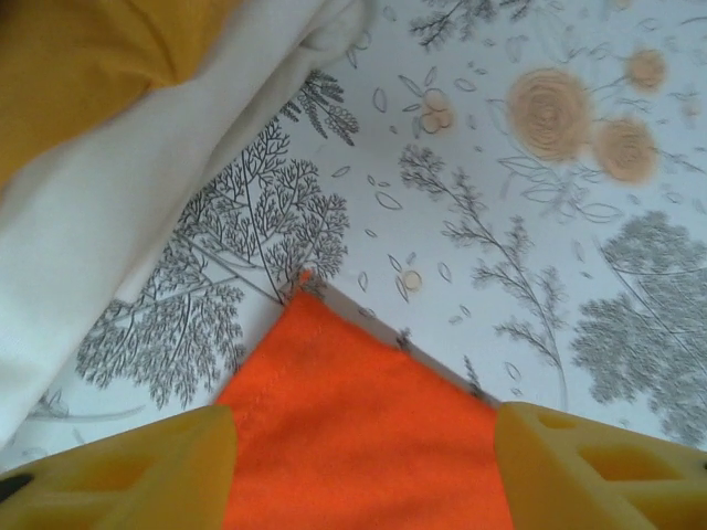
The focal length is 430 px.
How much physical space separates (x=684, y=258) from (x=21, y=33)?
0.253 metres

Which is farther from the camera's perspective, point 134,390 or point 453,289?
point 453,289

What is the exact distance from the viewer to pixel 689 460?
0.065 metres

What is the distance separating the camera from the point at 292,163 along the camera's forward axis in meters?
0.158

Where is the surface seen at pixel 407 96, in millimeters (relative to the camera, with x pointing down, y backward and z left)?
(-66, -167, -19)

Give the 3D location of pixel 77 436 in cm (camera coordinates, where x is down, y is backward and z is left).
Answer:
(5.7, -14.3, 9.4)

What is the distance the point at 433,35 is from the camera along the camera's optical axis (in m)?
0.170

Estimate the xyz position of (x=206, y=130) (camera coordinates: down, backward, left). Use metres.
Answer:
(-0.037, -0.117, 0.041)

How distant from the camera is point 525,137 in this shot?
0.589 ft

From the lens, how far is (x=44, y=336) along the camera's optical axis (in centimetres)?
11.5

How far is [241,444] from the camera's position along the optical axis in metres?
0.152

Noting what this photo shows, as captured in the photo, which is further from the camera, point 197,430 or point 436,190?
point 436,190

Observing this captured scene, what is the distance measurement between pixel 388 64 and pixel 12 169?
12.7 cm

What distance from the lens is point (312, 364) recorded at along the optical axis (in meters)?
0.158

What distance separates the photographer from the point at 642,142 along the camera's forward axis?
19.3 cm

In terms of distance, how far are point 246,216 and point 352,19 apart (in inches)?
3.03

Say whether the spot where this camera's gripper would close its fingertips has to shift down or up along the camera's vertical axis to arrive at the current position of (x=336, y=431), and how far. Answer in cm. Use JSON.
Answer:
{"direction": "down", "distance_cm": 2.8}

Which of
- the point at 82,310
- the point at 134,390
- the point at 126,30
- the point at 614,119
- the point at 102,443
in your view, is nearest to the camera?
the point at 102,443

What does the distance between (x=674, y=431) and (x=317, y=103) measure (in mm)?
217

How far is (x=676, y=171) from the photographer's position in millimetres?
198

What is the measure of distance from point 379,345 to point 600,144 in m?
0.132

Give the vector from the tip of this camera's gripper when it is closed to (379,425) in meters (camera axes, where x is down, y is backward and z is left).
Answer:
(0.027, -0.071, -0.007)

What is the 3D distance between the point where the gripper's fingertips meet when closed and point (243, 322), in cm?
7.6

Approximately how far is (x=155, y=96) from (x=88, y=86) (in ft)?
0.049

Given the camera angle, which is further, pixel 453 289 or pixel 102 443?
pixel 453 289

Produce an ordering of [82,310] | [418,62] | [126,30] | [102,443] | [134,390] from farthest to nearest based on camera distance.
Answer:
1. [418,62]
2. [134,390]
3. [82,310]
4. [126,30]
5. [102,443]

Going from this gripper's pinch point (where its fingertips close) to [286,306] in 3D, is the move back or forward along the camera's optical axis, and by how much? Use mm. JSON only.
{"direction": "forward", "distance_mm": 64}
